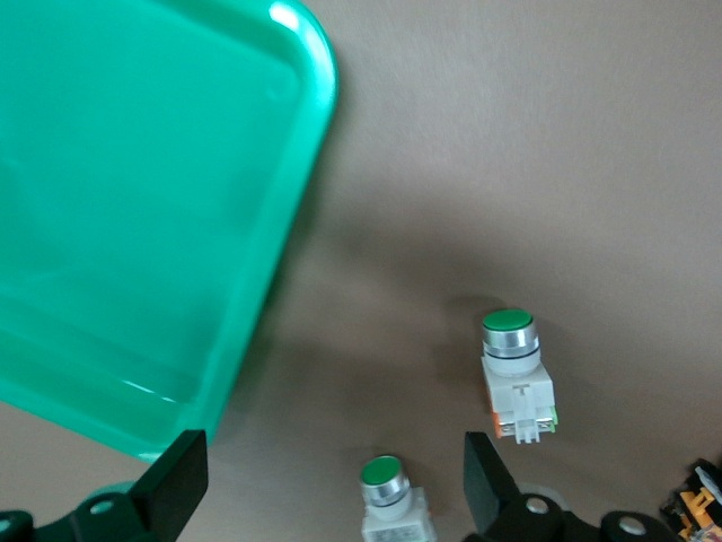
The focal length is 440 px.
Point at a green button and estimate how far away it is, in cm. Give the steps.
Pixel: (512, 318)
Edge pixels: (483, 322), (531, 318)
Size in the image = √((531 - 483)² + (322 - 318)²) = 48 px
Actual size ≈ 2.4 cm
Distance = focal length · actual size / size in the image = 440 · 2.4 / 48 = 22.0 cm
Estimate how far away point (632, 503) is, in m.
0.263
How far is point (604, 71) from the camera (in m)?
0.201
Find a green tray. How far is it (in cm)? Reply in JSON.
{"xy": [164, 123], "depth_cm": 23.2}
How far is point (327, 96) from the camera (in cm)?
19.2
